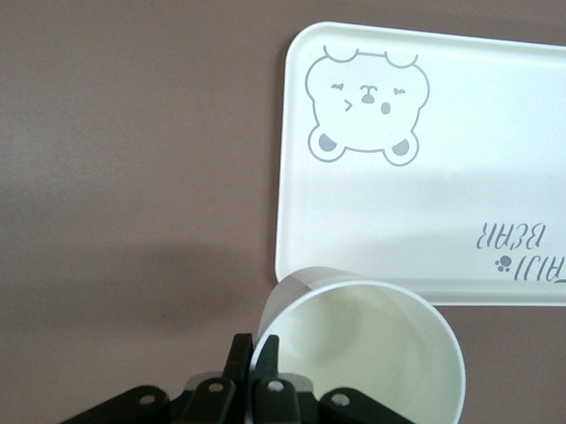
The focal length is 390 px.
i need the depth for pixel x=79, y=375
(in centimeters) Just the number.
31.3
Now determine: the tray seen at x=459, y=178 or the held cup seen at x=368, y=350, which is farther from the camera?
tray
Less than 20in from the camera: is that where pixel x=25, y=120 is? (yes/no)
yes
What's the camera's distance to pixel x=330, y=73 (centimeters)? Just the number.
31.2
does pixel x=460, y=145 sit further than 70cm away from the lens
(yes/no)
no
